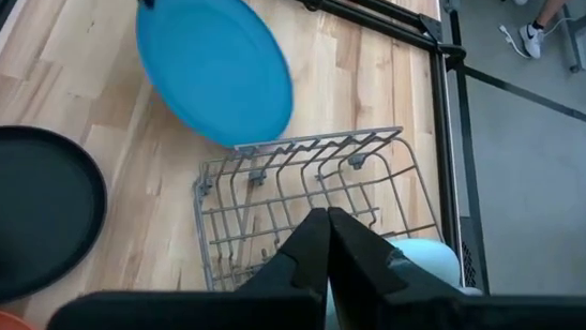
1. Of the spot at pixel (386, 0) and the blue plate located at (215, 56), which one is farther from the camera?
The spot at pixel (386, 0) is deeper.
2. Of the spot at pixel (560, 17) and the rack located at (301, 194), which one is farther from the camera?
The spot at pixel (560, 17) is deeper.
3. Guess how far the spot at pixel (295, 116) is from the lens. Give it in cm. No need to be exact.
58 cm from the camera.
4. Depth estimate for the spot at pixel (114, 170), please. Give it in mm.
Roughly 450 mm.
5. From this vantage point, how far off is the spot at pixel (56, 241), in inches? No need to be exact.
Close to 16 in.
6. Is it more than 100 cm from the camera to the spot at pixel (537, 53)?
yes
